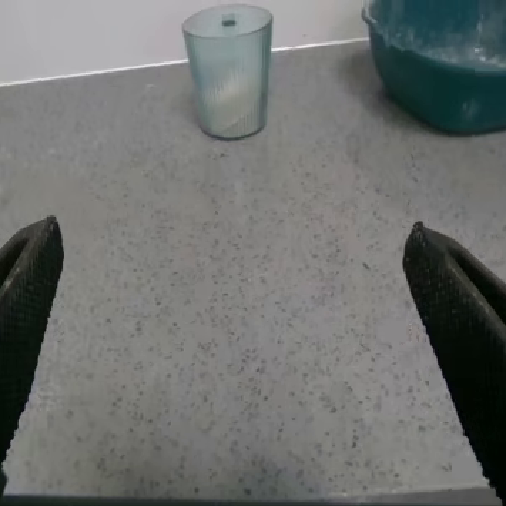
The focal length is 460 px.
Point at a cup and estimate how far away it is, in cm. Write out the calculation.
Pixel: (227, 70)
Edges: (191, 71), (268, 71)
Size in pixels = 268 - 191 = 77 px
Physical size: about 7.3 cm
Distance from the camera = focal length * physical size / size in pixels = 460 * 7.3 / 77 = 43.6 cm
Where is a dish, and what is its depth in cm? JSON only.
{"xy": [486, 79], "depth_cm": 36.7}
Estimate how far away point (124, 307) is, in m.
0.339
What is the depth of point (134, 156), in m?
0.481
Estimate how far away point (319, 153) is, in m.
0.446
